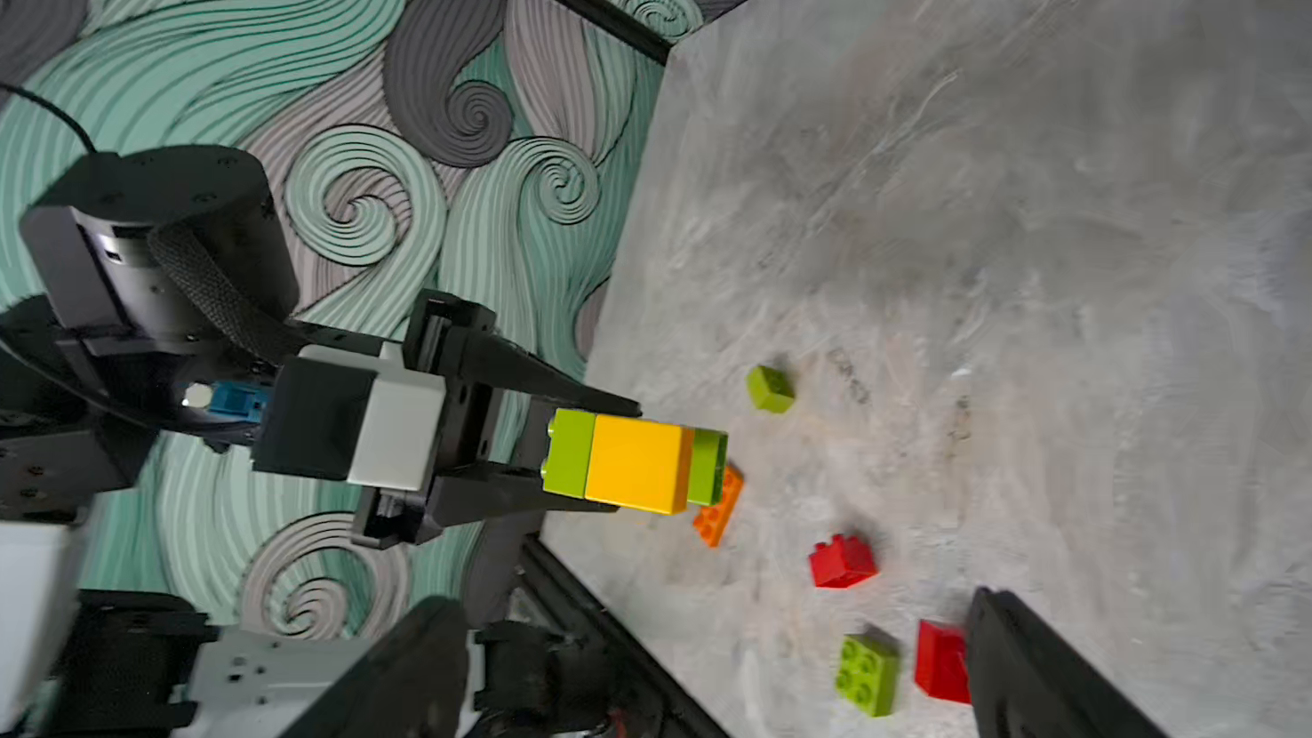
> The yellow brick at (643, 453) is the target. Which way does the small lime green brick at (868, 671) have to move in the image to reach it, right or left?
left
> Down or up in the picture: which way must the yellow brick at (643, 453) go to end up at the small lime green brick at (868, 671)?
down
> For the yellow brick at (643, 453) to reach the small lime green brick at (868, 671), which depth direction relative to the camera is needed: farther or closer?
farther
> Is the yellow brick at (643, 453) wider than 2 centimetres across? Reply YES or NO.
YES
